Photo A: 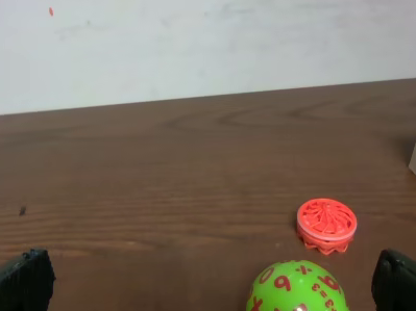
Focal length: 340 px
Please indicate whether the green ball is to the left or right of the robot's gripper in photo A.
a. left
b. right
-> b
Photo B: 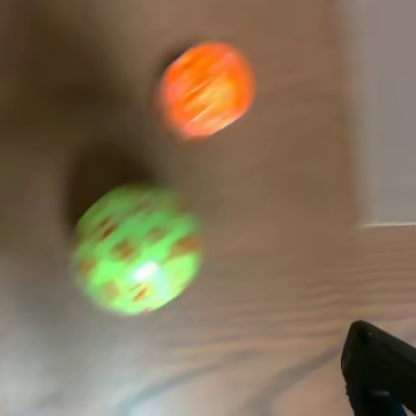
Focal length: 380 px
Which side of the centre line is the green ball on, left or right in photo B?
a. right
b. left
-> b
